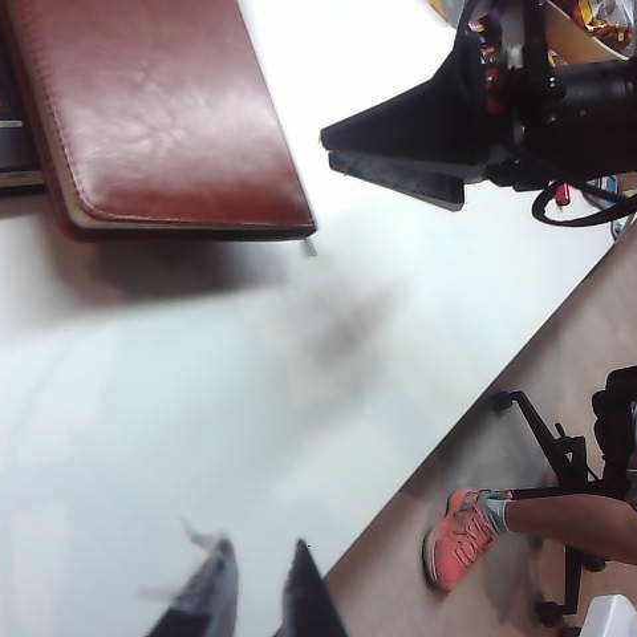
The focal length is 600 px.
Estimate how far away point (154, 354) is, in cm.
29.2
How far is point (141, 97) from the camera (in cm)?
27.8
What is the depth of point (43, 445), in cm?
24.3
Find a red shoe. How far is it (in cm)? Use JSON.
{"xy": [462, 536], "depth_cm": 142.7}
